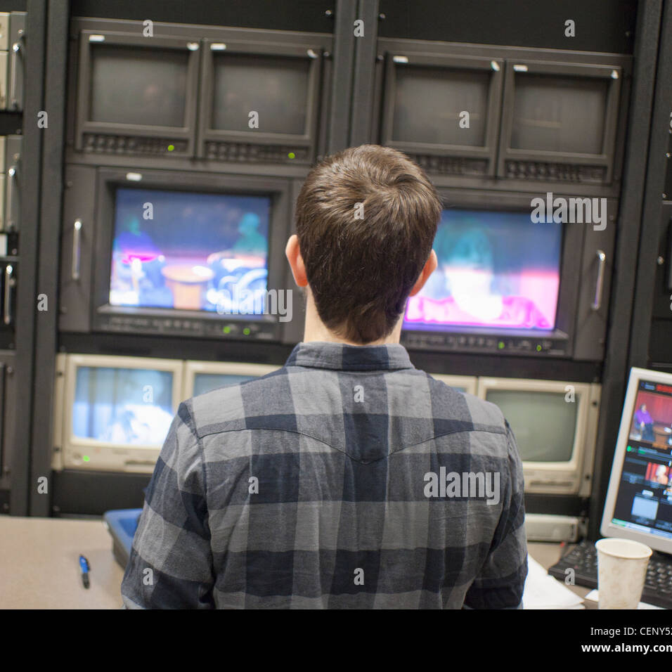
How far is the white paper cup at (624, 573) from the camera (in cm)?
132.3
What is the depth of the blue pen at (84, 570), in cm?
150.4
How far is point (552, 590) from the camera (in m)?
1.44
